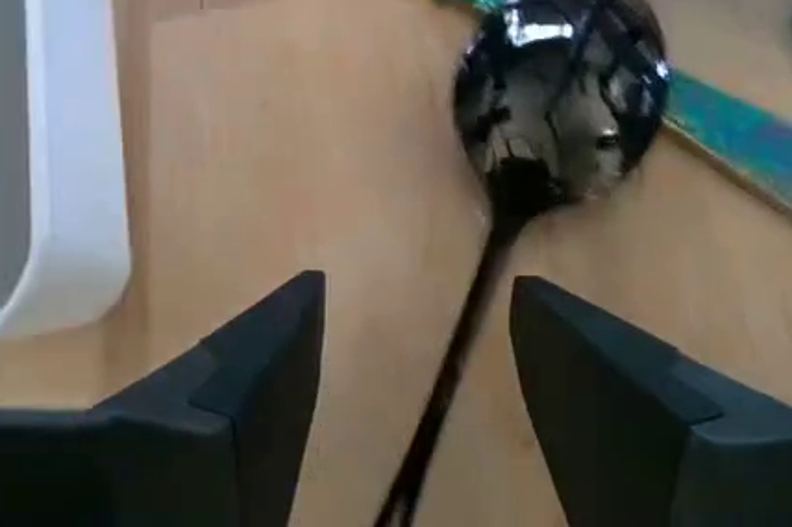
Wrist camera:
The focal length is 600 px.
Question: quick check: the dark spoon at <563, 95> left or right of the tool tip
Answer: My answer: right.

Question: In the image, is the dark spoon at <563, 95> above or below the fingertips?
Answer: In the image, the dark spoon at <563, 95> is above the fingertips.

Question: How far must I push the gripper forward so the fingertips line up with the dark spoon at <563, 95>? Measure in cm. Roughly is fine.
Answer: Roughly 3 cm ahead of the tips.

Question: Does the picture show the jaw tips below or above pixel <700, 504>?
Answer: In the picture, the jaw tips are above pixel <700, 504>.

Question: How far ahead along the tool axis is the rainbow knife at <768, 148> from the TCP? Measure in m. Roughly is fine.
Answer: Around 0.03 m forward.

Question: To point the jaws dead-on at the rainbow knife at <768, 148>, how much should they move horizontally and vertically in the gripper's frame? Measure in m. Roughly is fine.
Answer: Shift 0.08 m to the right and 0.02 m up.

